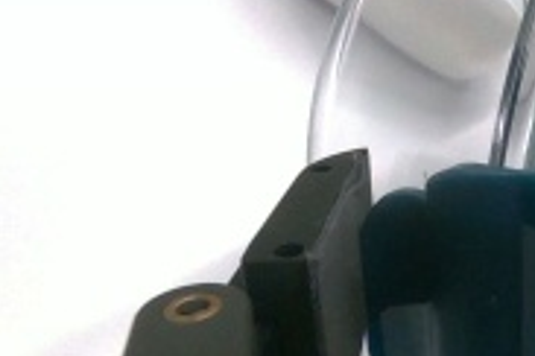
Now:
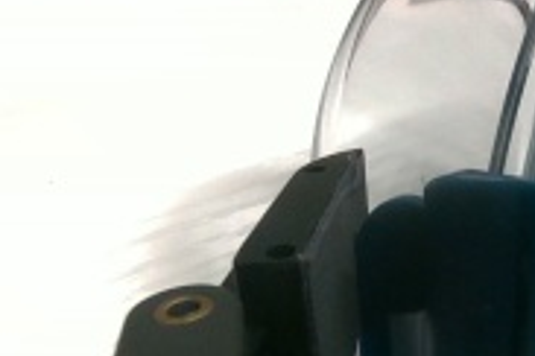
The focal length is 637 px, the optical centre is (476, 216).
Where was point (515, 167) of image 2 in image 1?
moved
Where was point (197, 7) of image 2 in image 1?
out of view
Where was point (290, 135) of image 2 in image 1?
out of view
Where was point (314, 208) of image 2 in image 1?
on the gripper
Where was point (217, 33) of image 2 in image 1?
out of view
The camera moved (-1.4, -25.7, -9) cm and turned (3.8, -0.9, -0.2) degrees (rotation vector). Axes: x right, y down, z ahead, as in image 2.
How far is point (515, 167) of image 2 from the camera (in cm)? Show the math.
Same point in image 1: it moved, so can't triangulate
Depth ≈ 9.6 cm
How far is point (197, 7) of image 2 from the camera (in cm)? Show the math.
Same point in image 1: out of view, so can't triangulate
Depth ≈ 41.5 cm
